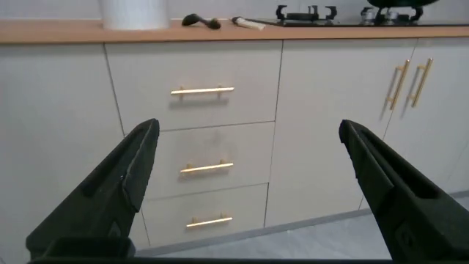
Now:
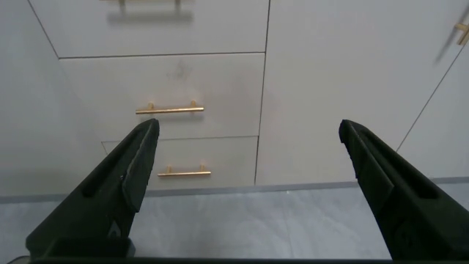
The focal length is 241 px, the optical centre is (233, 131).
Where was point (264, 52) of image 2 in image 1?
[274, 121]
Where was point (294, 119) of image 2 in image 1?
[294, 167]
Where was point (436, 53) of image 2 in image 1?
[378, 115]
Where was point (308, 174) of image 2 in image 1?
[305, 212]
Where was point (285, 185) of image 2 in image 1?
[287, 226]
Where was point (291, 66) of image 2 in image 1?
[292, 129]
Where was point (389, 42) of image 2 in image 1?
[351, 110]
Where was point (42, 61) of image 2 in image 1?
[114, 137]
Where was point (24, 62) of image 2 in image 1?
[99, 139]
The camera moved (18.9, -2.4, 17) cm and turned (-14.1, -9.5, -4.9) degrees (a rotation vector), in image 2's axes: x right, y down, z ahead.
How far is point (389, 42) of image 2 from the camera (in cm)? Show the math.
In image 1: (351, 110)
Lens distortion: small
Without the rotation = (351, 110) rotated by (14.1, 9.5, 4.9) degrees = (418, 56)
Parallax in x = 418 - 389 = 29 px
Pixels from centre = 418 - 233 = 185 px
Depth = (focal length × move right - pixels from centre × move ahead) / parallax = (241 × 18.9 - 185 × 17) / 29 = (4554.9 - 3145) / 29 = 1409.9 / 29 = 48.6 cm
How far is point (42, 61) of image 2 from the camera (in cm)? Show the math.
In image 1: (114, 137)
Lens distortion: small
Without the rotation = (114, 137) rotated by (14.1, 9.5, 4.9) degrees = (160, 70)
Parallax in x = 160 - 42 = 118 px
Pixels from centre = 160 - 233 = -73 px
Depth = (focal length × move right - pixels from centre × move ahead) / parallax = (241 × 18.9 - (-73) × 17) / 118 = (4554.9 - (-1241)) / 118 = 5795.9 / 118 = 49.1 cm
